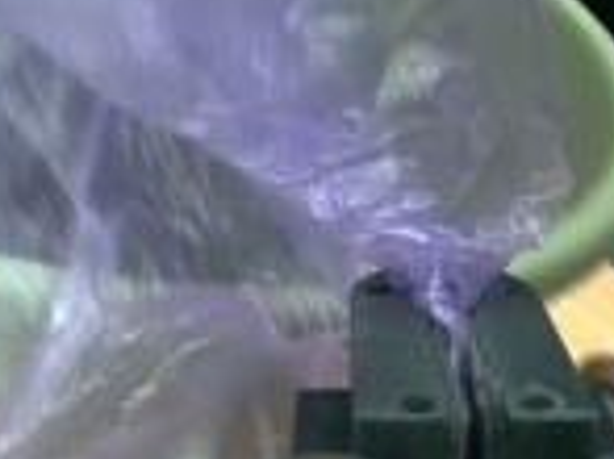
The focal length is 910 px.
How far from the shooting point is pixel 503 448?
7.7 cm

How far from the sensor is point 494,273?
116mm

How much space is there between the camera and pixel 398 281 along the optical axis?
11.4 cm

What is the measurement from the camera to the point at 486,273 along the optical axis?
0.114 m

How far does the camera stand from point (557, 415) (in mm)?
76

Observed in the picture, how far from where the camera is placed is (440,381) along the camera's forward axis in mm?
83

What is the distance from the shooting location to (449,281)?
0.110m

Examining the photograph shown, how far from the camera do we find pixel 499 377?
83mm

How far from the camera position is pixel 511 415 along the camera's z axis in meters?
0.076
